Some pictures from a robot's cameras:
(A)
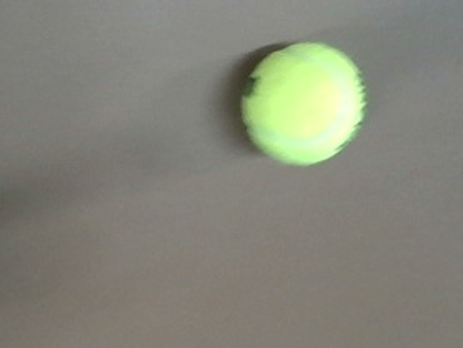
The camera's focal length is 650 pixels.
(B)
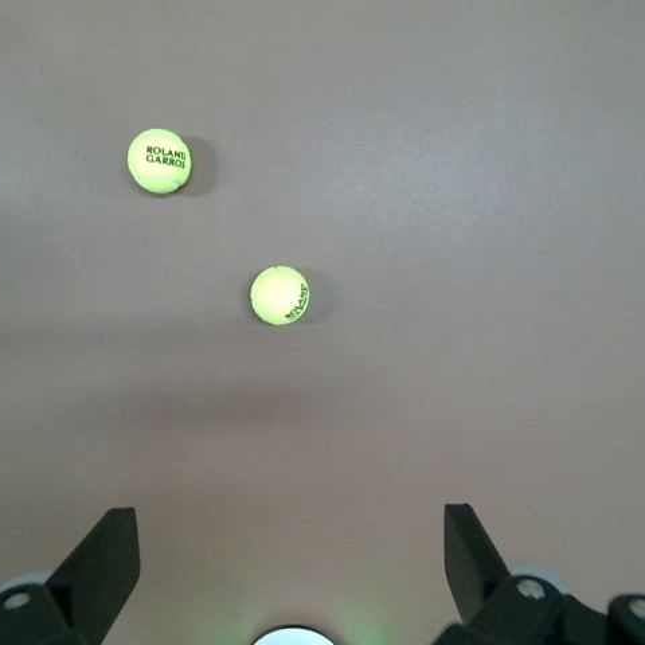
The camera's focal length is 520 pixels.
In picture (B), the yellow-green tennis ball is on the left.
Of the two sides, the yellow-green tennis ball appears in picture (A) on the right.
